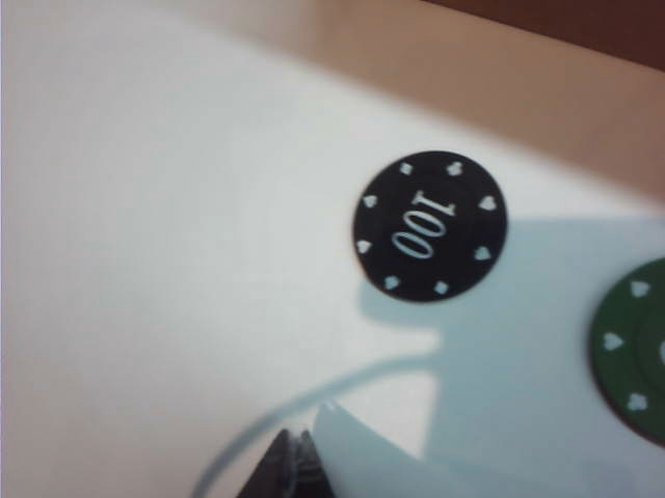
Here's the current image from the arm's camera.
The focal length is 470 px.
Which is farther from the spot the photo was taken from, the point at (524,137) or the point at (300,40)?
The point at (300,40).
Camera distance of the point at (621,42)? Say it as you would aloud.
Four inches.
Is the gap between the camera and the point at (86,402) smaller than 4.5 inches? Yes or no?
No.
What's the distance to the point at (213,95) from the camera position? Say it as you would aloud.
Six inches.
